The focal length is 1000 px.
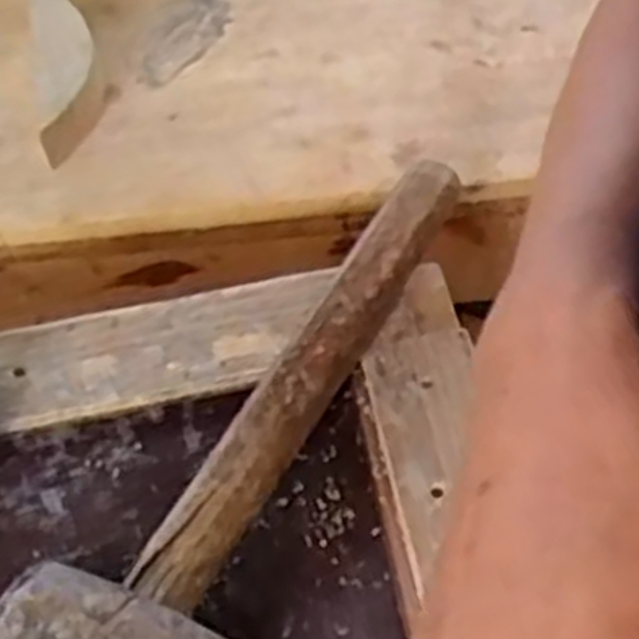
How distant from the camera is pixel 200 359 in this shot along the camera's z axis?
54.9 centimetres

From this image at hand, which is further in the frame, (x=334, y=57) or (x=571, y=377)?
(x=334, y=57)

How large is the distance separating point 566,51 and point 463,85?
0.284 feet

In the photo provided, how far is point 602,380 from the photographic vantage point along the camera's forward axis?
20.9 centimetres

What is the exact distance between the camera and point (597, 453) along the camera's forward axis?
0.654 feet

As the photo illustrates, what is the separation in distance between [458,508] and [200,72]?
1.947ft

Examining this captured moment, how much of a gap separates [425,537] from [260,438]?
92 mm

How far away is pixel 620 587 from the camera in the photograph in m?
0.182

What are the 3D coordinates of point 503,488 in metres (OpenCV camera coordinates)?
(0.039, 0.035, 0.206)

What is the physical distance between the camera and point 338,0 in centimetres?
77.4

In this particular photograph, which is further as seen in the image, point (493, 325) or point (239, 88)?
point (239, 88)

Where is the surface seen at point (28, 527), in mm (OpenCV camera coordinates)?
(-140, 101, 510)

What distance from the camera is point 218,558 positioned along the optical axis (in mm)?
457

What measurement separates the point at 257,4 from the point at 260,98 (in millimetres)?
107

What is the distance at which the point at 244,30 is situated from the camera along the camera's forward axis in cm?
77.3

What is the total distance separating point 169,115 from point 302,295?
0.230 meters

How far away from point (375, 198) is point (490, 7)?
0.698ft

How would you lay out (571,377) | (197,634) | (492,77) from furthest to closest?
(492,77), (197,634), (571,377)

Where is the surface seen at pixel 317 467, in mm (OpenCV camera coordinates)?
(0, 75, 512)

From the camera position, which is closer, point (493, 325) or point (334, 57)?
point (493, 325)

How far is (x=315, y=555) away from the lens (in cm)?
48.6

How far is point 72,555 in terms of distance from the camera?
19.75 inches

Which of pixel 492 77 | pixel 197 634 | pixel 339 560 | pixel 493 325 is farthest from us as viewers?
pixel 492 77
